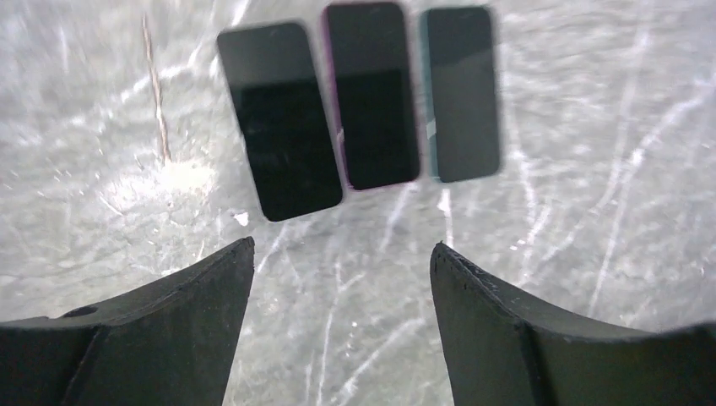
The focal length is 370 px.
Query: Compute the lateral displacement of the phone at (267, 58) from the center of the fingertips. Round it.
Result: 0.06 m to the left
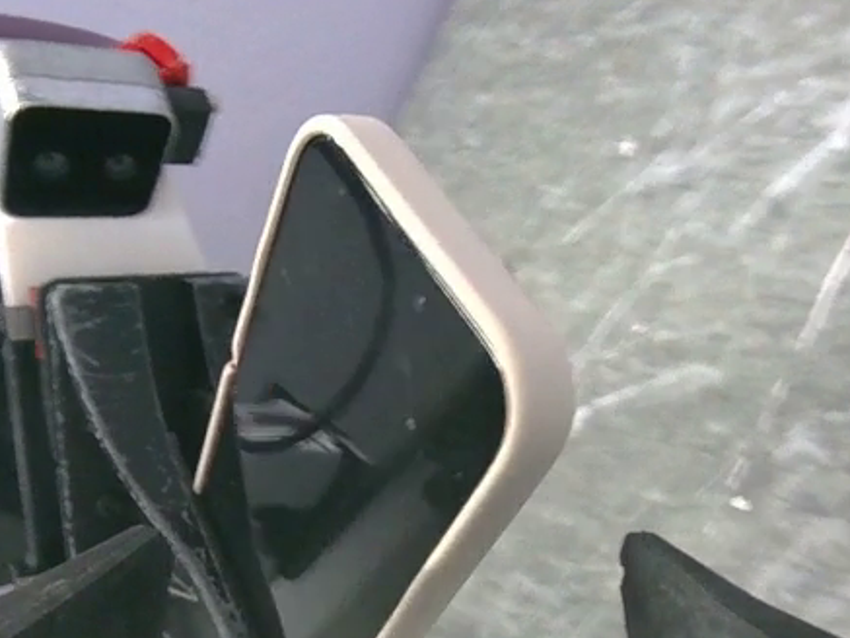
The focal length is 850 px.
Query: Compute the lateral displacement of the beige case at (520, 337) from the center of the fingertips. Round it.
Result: 0.02 m to the right
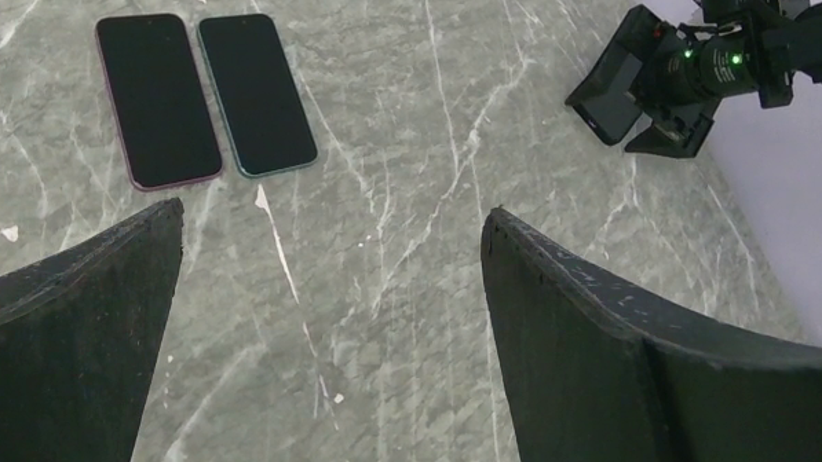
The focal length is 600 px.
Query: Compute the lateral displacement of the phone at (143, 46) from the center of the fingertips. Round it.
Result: 0.17 m to the left
